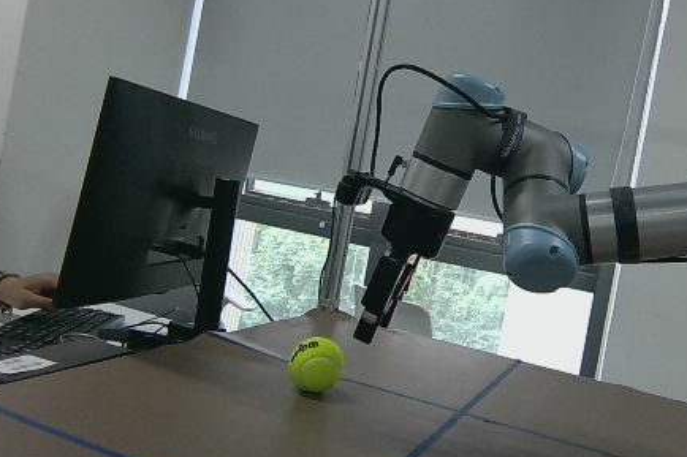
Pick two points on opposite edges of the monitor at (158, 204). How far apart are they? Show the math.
Actual size ≈ 31.5 cm
Endpoints: (139, 297), (181, 99)
Size in the image = sqrt((181 - 139)^2 + (297 - 99)^2) = 202 px
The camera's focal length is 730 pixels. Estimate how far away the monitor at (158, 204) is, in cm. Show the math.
Distance = focal length * actual size / size in the image = 730 * 31.5 / 202 = 113.8 cm
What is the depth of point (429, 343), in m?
1.30
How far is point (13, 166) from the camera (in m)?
2.08
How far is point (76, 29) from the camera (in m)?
2.23
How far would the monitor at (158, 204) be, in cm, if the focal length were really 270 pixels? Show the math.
Distance = focal length * actual size / size in the image = 270 * 31.5 / 202 = 42.1 cm
